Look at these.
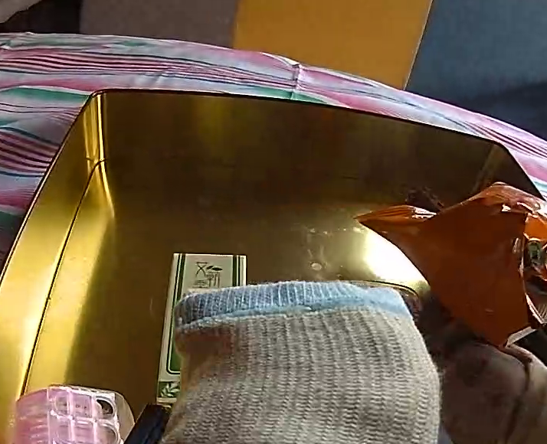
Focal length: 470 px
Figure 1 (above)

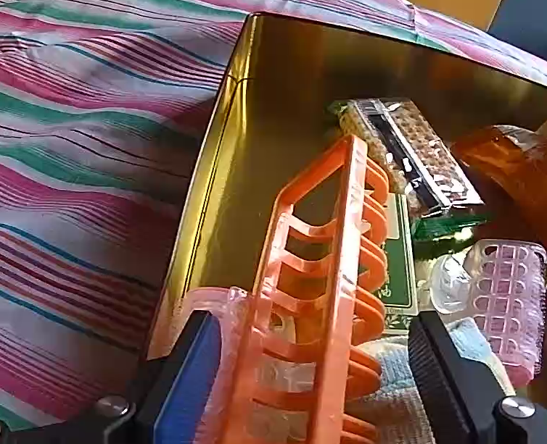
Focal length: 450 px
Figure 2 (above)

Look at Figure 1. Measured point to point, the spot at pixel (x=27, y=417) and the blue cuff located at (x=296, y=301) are 99 mm apart.
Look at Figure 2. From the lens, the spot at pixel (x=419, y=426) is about 117 mm away.
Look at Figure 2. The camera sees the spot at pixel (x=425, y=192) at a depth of 213 mm.
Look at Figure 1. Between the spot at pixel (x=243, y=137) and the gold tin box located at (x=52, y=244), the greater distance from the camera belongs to the spot at pixel (x=243, y=137).
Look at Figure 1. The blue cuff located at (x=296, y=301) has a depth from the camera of 111 mm.
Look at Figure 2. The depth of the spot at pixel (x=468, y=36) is 395 mm.
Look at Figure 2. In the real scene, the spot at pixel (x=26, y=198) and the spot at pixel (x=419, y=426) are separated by 207 mm, point to point.
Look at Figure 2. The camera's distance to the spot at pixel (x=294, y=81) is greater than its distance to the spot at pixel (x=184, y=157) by 38 mm.
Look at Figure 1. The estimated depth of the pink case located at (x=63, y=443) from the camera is 123 mm.
